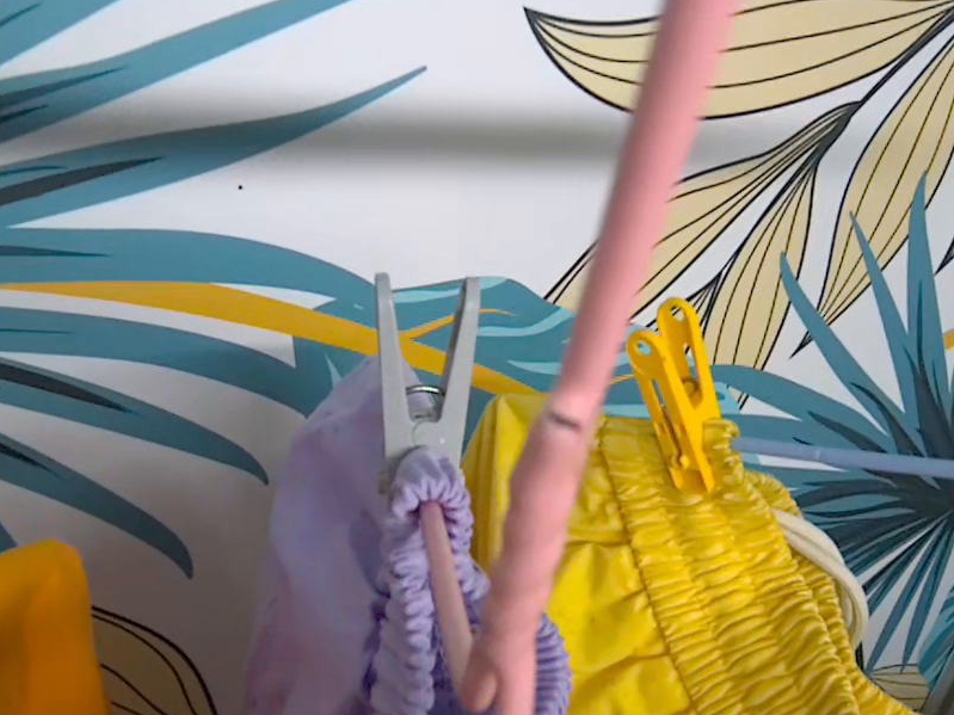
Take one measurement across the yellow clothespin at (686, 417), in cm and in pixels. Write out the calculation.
Real span: about 5.6 cm
Edges: (658, 314), (707, 494)
Span in the image = sqrt((707 - 658)^2 + (494 - 314)^2) = 187 px
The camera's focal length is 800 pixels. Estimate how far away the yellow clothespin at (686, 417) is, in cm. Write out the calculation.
Depth = focal length * real span / span in the image = 800 * 5.6 / 187 = 24.0 cm
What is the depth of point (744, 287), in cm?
46.5
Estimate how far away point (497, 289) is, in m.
0.40
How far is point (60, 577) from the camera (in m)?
0.20
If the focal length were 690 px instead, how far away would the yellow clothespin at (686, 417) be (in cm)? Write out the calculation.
Depth = focal length * real span / span in the image = 690 * 5.6 / 187 = 20.7 cm
